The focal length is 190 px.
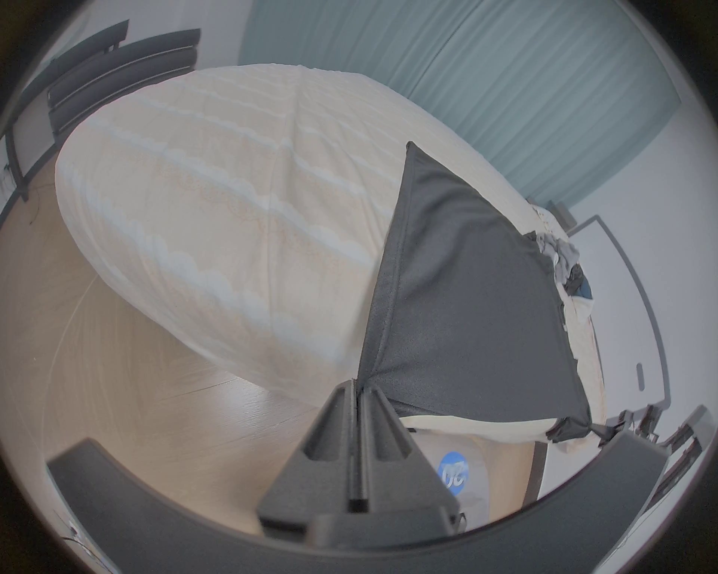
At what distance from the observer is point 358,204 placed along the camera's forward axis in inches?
7.11

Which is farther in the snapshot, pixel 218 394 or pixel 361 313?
pixel 218 394

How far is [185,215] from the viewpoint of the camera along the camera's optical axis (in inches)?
4.13

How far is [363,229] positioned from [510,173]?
1846 millimetres

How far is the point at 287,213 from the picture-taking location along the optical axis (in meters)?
0.139

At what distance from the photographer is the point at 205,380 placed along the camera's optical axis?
1.183ft

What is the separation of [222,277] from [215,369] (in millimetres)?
426

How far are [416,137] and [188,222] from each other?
499 millimetres

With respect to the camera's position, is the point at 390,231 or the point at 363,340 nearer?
the point at 363,340

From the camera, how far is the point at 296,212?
144mm

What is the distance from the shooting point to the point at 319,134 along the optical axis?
21.2 cm

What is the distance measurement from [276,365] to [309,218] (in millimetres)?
114

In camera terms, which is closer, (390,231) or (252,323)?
(252,323)

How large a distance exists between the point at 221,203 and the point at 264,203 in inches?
1.30

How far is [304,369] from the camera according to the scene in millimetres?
126

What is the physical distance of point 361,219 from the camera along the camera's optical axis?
0.174 m

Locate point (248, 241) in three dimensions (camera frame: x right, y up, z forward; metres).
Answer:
(-0.074, 0.031, 0.119)

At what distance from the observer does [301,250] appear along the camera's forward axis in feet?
0.436

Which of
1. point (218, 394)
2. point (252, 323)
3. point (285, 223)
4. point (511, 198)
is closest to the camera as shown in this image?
point (252, 323)

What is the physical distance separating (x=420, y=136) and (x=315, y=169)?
0.414m

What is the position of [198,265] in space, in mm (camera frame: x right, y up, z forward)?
(-104, 14, 104)

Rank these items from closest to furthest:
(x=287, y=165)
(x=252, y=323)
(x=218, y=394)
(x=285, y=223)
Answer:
(x=252, y=323) < (x=285, y=223) < (x=287, y=165) < (x=218, y=394)

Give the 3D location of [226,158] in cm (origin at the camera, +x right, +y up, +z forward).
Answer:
(-11.9, 11.7, 13.5)
